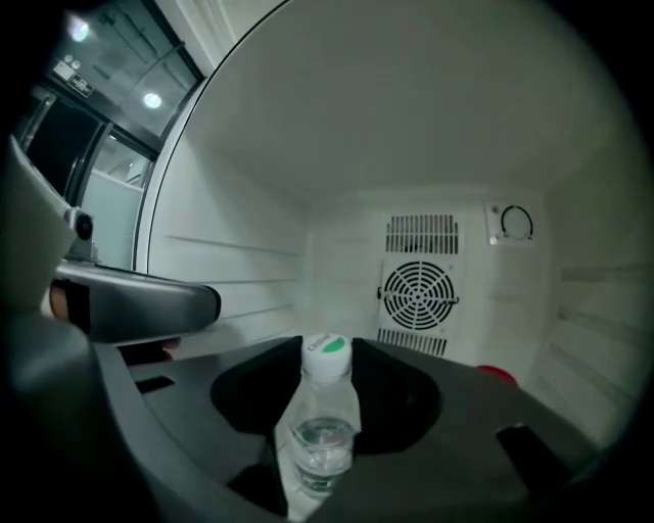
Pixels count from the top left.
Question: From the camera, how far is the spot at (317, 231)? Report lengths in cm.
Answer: Looks like 24.4 centimetres.

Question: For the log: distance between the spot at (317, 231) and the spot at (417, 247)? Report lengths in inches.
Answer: About 5.9 inches.

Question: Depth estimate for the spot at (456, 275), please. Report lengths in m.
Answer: Estimated at 0.142 metres.

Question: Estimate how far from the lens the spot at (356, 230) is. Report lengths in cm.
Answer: It's 21.2 centimetres away.

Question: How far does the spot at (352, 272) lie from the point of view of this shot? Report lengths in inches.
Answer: Looks like 8.3 inches.

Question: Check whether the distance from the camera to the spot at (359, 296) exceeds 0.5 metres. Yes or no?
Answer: no

